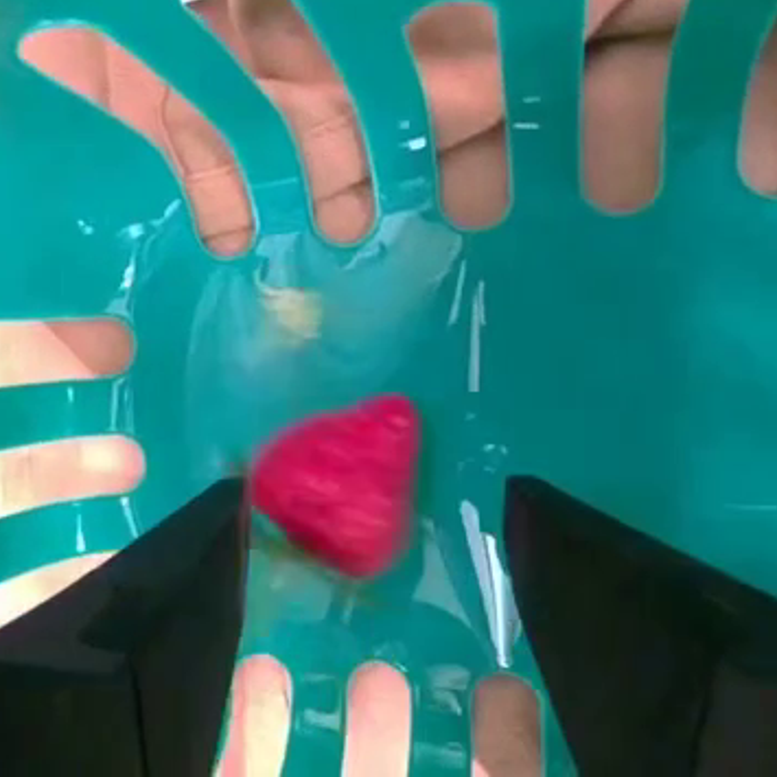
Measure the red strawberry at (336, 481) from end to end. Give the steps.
Physical size ≈ 3.2 cm
Opposite edges: (251, 472), (412, 489)
Size in the image = √((412 − 251)² + (489 − 472)²) = 162 px
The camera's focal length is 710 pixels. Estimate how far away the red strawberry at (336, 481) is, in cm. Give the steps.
Distance = focal length × physical size ÷ size in the image = 710 × 3.2 ÷ 162 = 14.0 cm
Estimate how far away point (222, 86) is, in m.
0.126
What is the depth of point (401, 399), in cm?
14.0
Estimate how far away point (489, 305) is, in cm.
13.6
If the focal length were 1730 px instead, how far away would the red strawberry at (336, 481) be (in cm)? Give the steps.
Distance = focal length × physical size ÷ size in the image = 1730 × 3.2 ÷ 162 = 34.2 cm
